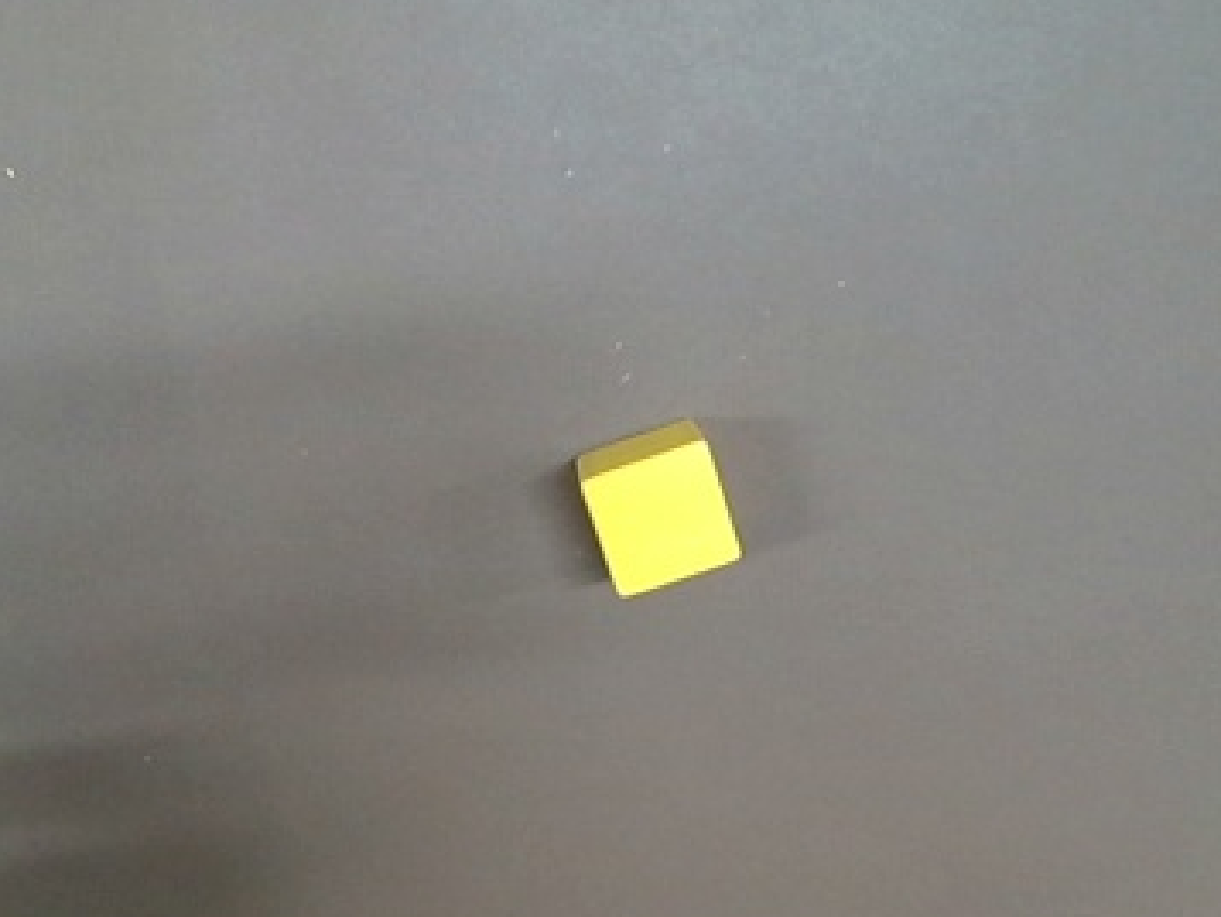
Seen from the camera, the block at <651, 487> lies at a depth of 50.2 cm.
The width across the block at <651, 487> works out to 4.9 cm.
